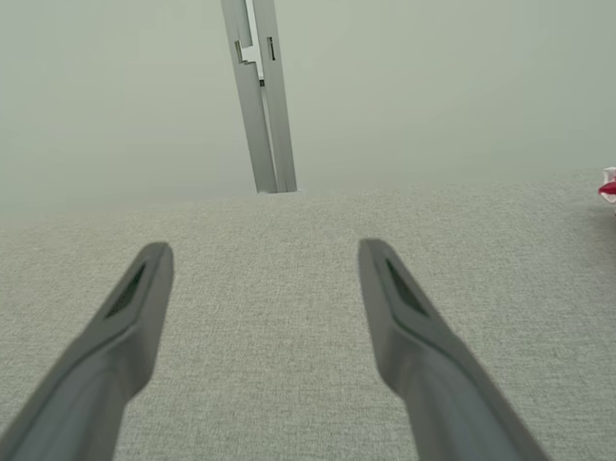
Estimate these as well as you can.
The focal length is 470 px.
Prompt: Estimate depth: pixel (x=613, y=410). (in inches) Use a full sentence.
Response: Pixel (x=613, y=410) is at a depth of 9.7 in.

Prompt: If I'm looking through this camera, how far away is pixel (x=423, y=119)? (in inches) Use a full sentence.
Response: Pixel (x=423, y=119) is at a depth of 30.3 in.

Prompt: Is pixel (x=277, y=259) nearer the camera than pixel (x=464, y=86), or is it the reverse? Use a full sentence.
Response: Looking at pixel (x=277, y=259) and pixel (x=464, y=86), the camera sits closer to pixel (x=277, y=259).

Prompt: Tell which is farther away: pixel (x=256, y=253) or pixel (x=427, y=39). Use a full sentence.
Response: Comparing pixel (x=256, y=253) with pixel (x=427, y=39), the object at greater depth is pixel (x=427, y=39).

